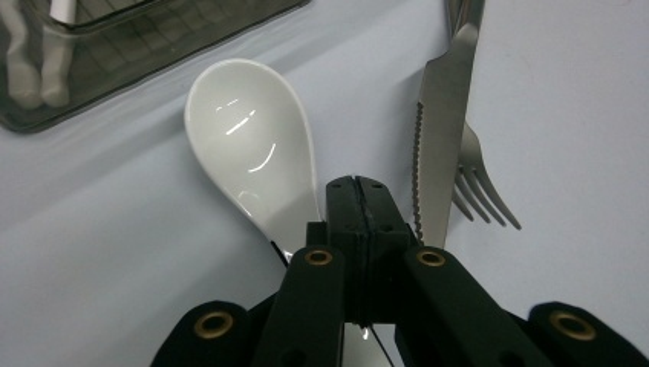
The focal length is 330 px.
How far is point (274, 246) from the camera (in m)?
0.12
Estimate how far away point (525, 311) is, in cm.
11.8
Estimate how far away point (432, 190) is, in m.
0.11
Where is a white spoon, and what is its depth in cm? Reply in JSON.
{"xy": [251, 141], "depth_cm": 13.0}
